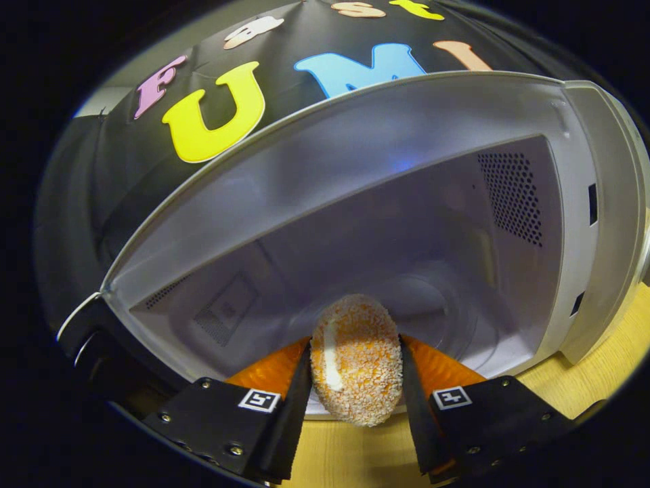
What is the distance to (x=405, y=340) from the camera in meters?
0.124

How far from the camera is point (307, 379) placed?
0.101m

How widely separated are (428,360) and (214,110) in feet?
2.338

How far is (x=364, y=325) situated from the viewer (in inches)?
4.77

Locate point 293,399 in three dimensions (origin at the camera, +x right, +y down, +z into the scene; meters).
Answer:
(-0.016, 0.074, 0.069)

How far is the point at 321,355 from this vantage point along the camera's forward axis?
0.110 m

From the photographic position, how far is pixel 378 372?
0.314ft

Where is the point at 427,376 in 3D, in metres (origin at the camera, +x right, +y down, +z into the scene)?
(0.045, 0.071, 0.075)

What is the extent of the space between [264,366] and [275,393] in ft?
0.112

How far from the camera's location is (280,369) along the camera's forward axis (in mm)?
96

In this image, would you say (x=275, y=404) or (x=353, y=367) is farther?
(x=353, y=367)

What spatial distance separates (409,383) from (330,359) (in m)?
0.047

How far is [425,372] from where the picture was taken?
3.14 inches

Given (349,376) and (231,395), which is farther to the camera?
(349,376)

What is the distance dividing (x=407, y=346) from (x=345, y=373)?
4.6 cm

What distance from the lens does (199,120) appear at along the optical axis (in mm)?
442

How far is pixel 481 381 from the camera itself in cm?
5.8

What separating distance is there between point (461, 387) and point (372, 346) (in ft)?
0.206

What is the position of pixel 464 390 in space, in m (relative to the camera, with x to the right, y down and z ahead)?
(0.048, 0.061, 0.049)

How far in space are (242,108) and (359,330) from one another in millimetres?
599
